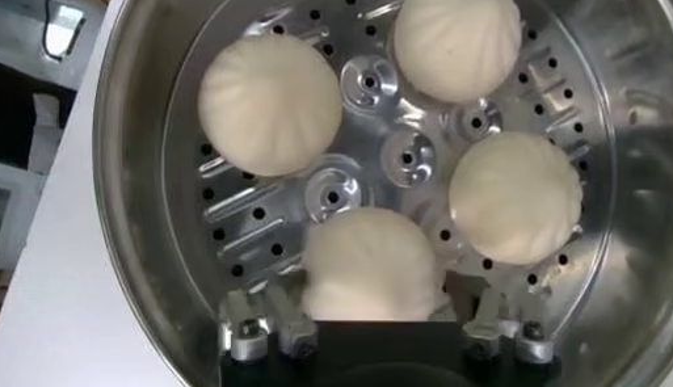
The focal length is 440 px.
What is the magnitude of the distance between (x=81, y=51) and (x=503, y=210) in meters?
0.961

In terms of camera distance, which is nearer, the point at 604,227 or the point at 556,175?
the point at 556,175

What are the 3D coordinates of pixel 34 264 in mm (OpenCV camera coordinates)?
(-255, 60, 379)

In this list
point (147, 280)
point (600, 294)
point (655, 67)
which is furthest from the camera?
point (600, 294)

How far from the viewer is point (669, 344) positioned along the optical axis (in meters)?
0.201

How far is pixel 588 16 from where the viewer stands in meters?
0.258

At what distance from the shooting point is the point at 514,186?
239 millimetres

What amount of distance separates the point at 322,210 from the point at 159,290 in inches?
3.95

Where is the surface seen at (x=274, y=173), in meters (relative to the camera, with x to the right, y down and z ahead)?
(-0.033, -0.011, 0.236)

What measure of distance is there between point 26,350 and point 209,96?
0.307 metres

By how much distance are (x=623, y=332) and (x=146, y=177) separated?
25.6cm

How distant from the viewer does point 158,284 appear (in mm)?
187

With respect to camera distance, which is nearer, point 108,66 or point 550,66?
point 108,66

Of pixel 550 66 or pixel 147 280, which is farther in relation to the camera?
pixel 550 66

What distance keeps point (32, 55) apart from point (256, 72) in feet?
3.190

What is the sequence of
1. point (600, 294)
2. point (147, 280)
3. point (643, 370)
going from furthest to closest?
point (600, 294)
point (643, 370)
point (147, 280)

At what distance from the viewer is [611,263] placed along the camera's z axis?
0.851 feet

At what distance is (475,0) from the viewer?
0.746ft

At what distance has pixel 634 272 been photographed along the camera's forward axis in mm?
241

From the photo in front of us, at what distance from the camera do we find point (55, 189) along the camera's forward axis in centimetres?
38.6

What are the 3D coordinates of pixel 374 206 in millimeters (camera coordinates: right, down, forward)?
(23, 8, 259)

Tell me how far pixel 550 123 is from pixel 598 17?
0.068m

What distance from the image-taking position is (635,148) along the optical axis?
255 mm
